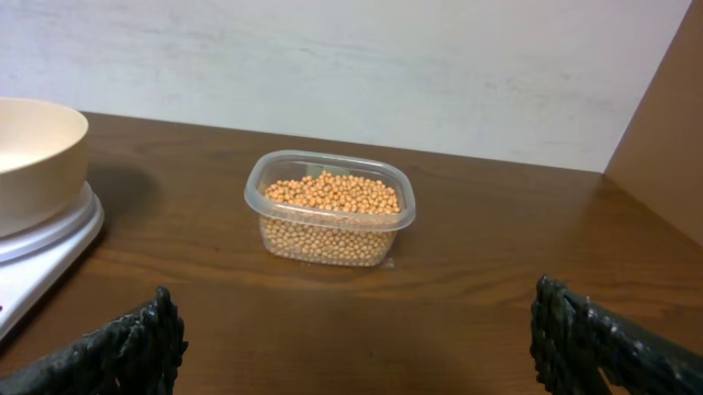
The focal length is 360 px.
Which of the surface at [56, 53] and the surface at [372, 190] is at the front, depth-wise? -> surface at [372, 190]
Which of the surface at [610, 33] and the surface at [598, 278] is at the front, depth-wise? -> surface at [598, 278]
Which of the surface at [546, 200] and the surface at [119, 185] is at the front, depth-wise? -> surface at [119, 185]
